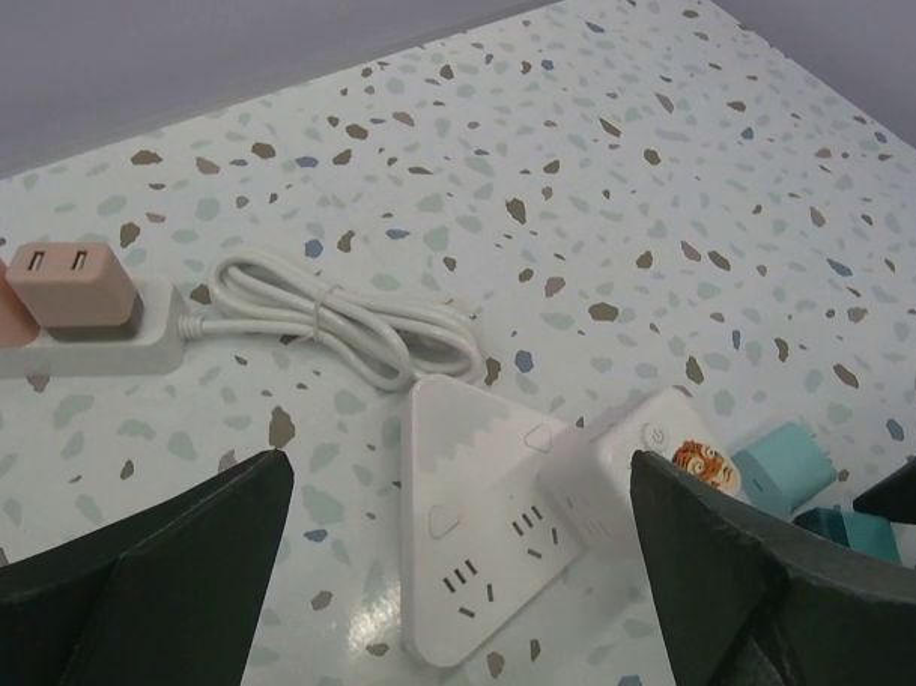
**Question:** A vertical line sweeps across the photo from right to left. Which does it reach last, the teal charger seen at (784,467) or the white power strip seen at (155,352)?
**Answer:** the white power strip

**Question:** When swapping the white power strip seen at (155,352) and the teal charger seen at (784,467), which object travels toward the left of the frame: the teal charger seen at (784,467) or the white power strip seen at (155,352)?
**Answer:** the teal charger

